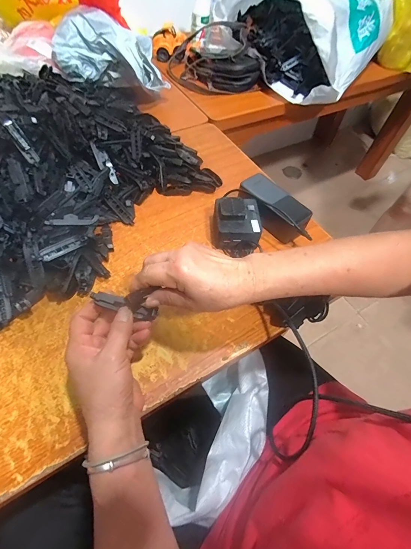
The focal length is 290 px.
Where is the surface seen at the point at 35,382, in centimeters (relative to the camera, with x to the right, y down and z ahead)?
(-21.0, 13.2, 35.9)

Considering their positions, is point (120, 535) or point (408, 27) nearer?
point (120, 535)

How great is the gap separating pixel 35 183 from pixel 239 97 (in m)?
0.58

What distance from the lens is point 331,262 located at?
311mm

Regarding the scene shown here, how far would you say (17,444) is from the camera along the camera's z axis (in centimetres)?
32.2

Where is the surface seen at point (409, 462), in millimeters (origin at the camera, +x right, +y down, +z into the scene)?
(157, 144, 224)

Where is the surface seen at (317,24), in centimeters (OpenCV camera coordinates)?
(27.0, -60.1, 70.1)

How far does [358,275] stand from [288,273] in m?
0.07

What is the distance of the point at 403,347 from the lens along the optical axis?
1.04m

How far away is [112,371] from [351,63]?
992 mm

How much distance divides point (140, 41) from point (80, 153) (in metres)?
0.40

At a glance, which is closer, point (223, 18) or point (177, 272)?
point (177, 272)

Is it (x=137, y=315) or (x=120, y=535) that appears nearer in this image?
(x=120, y=535)

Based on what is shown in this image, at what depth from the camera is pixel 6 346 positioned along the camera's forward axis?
38.1 centimetres

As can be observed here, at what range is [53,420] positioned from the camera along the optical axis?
1.111 feet

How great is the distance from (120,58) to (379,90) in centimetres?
86.8

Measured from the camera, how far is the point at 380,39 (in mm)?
845

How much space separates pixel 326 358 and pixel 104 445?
996 mm

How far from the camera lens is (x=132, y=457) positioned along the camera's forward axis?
0.27 metres

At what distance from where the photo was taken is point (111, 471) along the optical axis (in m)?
0.26

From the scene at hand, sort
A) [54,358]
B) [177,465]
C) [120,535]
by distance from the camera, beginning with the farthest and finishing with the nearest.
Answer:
[177,465] → [54,358] → [120,535]

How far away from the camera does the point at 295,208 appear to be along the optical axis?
0.49m

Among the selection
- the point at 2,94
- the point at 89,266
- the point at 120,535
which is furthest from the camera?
the point at 2,94
